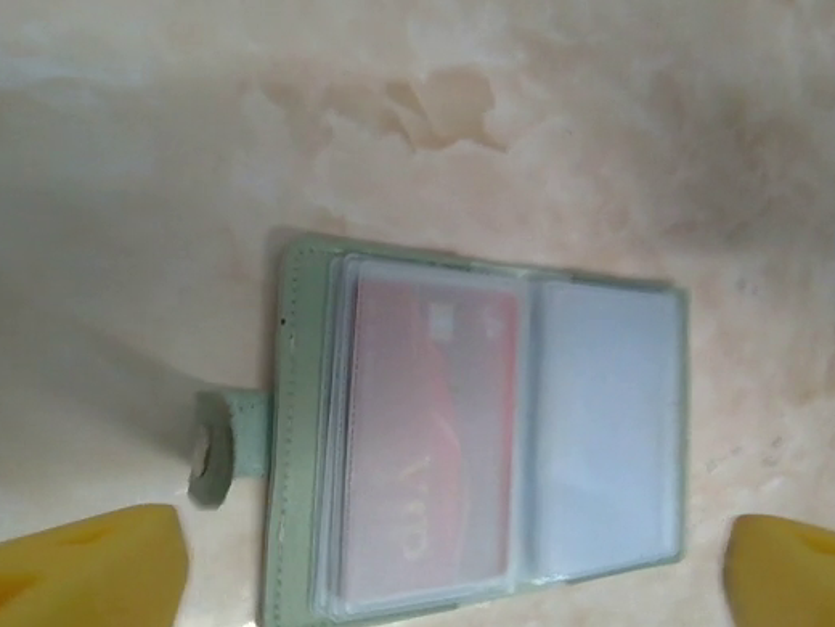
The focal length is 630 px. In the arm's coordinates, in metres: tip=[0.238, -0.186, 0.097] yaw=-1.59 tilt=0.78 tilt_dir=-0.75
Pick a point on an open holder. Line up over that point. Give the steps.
Open holder: at (606, 426)
Going straight down, the gripper lands at: (282, 471)
Error right in the picture ≈ 0.111 m
Error up in the picture ≈ 0.006 m
Picture right, in the arm's axes = (cos(yaw), sin(yaw)) = (cos(-1.59), sin(-1.59)) = (-0.019, -1.000)
Picture up, in the arm's axes = (-sin(yaw), cos(yaw)) = (1.000, -0.019)
Move = error right × picture right + error up × picture up = 0.111 × (-0.019, -1.000) + 0.006 × (1.000, -0.019) = (0.004, -0.111) m
Target = tip + move = (0.238, -0.186) + (0.004, -0.111) = (0.242, -0.297) m
Length of the move = √(0.004² + (-0.111)²) = 0.111 m
Lined up before moving (within 0.02 m)? 0.111 ≥ 0.02, so no
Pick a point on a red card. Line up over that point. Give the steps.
Red card: at (429, 434)
Going straight down, the gripper lands at: (282, 471)
Error right in the picture ≈ 0.042 m
Error up in the picture ≈ 0.007 m
Picture right, in the arm's axes = (cos(yaw), sin(yaw)) = (cos(-1.59), sin(-1.59)) = (-0.019, -1.000)
Picture up, in the arm's axes = (-sin(yaw), cos(yaw)) = (1.000, -0.019)
Move = error right × picture right + error up × picture up = 0.042 × (-0.019, -1.000) + 0.007 × (1.000, -0.019) = (0.006, -0.042) m
Target = tip + move = (0.238, -0.186) + (0.006, -0.042) = (0.244, -0.228) m
Length of the move = √(0.006² + (-0.042)²) = 0.042 m
Lined up before moving (within 0.02 m)? 0.042 ≥ 0.02, so no
